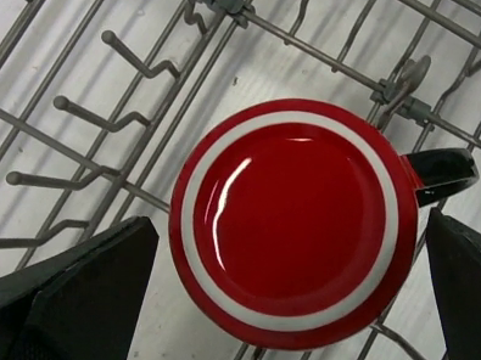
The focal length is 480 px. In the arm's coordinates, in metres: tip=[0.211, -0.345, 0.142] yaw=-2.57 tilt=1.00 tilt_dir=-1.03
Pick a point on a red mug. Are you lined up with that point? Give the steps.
Red mug: at (291, 220)
Going straight down, the gripper lands at: (285, 251)
Offset right in the picture ≈ 0.002 m
Offset up in the picture ≈ 0.009 m
Picture right, in the arm's axes = (cos(yaw), sin(yaw)) = (cos(-2.57), sin(-2.57)) = (-0.841, -0.541)
Picture up, in the arm's axes = (-sin(yaw), cos(yaw)) = (0.541, -0.841)
Move = offset right · picture right + offset up · picture up = 0.002 · (-0.841, -0.541) + 0.009 · (0.541, -0.841) = (0.003, -0.009) m
New position = tip + move = (0.211, -0.345) + (0.003, -0.009) = (0.214, -0.354) m
Distance to move = √(0.003² + (-0.009)²) = 0.009 m
Lined up (within 0.02 m)? 0.009 < 0.02, so yes
